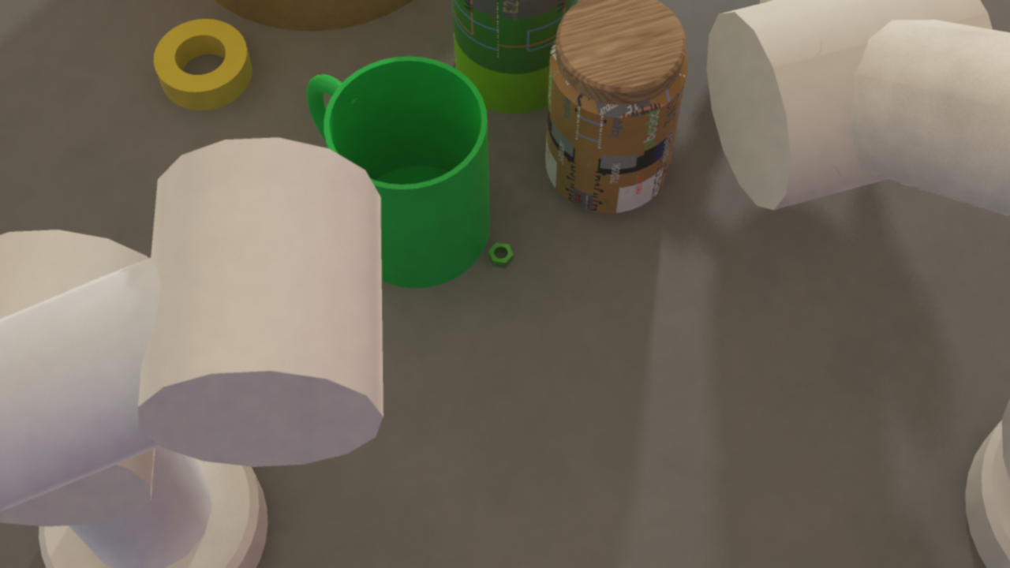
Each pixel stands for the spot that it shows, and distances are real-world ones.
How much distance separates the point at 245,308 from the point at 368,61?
0.437 meters

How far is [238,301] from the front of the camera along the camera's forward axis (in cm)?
42.8

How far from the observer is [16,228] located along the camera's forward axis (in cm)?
77.7

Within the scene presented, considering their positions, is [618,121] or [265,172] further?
[618,121]

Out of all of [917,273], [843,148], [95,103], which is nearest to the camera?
[843,148]

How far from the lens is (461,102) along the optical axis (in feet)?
2.353

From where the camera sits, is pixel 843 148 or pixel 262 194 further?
pixel 843 148

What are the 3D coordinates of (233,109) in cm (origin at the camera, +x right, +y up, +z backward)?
(-17.2, 11.1, -81.9)

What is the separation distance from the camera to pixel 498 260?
0.757 metres

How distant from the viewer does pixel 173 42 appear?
2.694 feet

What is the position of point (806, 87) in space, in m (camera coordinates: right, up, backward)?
(0.137, 0.090, -0.591)

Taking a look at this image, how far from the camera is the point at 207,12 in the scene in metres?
0.858

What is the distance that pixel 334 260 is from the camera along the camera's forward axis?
1.470ft

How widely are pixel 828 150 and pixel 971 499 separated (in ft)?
0.699

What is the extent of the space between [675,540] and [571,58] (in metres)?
0.260

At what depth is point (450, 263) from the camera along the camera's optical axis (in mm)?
742

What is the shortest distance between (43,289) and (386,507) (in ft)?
0.843
